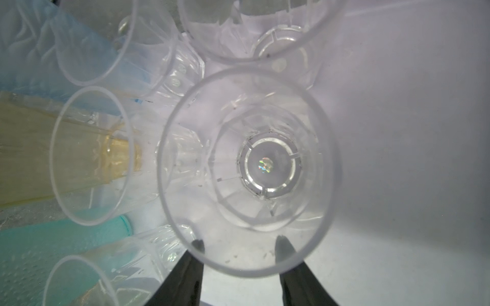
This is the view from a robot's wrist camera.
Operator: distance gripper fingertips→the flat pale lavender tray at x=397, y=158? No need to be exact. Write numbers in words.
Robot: Thirteen centimetres
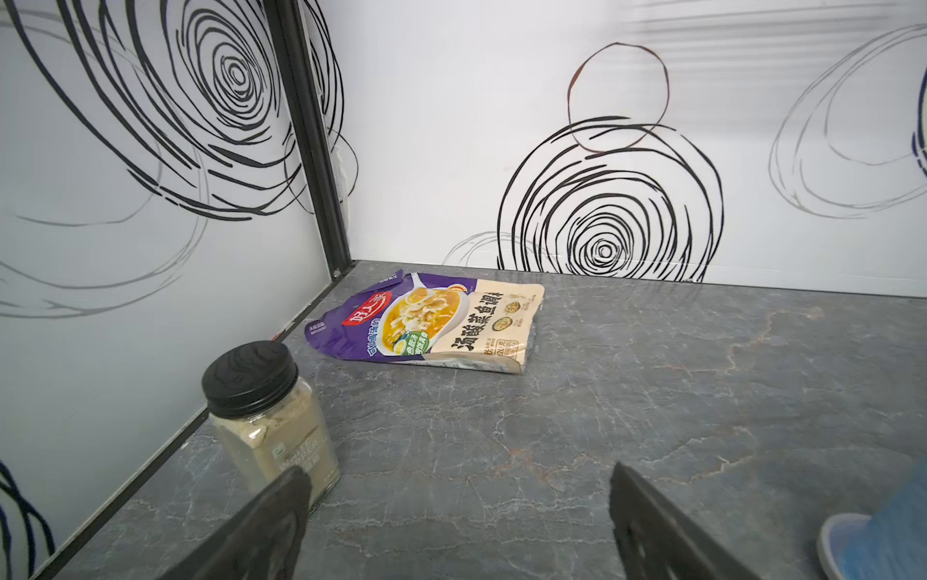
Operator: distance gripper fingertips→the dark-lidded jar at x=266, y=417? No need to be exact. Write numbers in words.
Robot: Thirteen centimetres
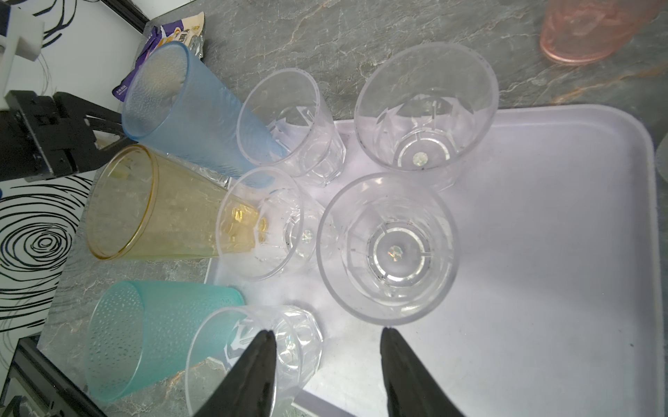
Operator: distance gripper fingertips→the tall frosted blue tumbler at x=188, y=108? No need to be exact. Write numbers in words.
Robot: Eighteen centimetres
